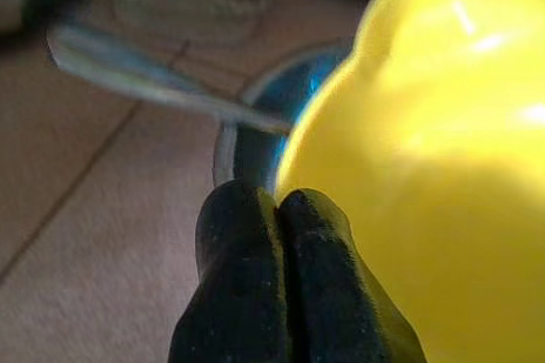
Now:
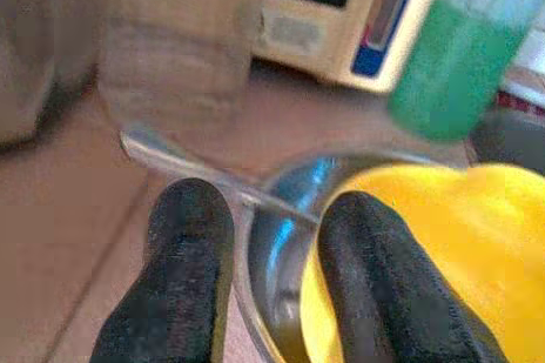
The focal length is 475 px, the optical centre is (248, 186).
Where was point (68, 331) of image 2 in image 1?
[30, 251]
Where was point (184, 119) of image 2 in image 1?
[201, 22]
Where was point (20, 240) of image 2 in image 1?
out of view
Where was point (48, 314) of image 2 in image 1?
[10, 230]
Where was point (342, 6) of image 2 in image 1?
out of view
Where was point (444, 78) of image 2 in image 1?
out of view
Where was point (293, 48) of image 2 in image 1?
out of view
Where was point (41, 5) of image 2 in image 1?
out of view
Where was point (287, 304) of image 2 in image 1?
hidden
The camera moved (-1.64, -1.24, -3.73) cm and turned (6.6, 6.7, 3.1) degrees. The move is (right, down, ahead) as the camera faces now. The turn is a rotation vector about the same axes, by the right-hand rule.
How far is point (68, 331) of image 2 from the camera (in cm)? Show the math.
In image 1: (30, 251)
Lens distortion: small
Corrected for the turn = (30, 251) rotated by (-6.6, -6.7, -3.1) degrees = (-42, 329)
Parallax in x = -42 - 68 = -110 px
Pixels from centre = -42 - 248 = -290 px
Depth = (focal length · move right - pixels from centre · move ahead) / parallax = (475 · (-1.64) - (-290) · (-3.73)) / (-110) = (-779 - 1081.7) / (-110) = -1860.7 / (-110) = 16.9 cm
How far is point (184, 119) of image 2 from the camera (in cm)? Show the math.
In image 1: (201, 22)
Lens distortion: small
Corrected for the turn = (201, 22) rotated by (-6.6, -6.7, -3.1) degrees = (139, 83)
Parallax in x = 139 - 184 = -45 px
Pixels from centre = 139 - 248 = -109 px
Depth = (focal length · move right - pixels from centre · move ahead) / parallax = (475 · (-1.64) - (-109) · (-3.73)) / (-45) = (-779 - 406.57) / (-45) = -1185.57 / (-45) = 26.3 cm
